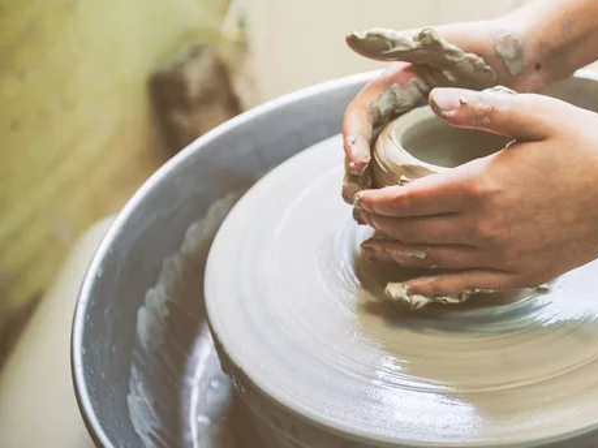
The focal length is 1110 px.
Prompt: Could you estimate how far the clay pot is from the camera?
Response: 0.709 metres

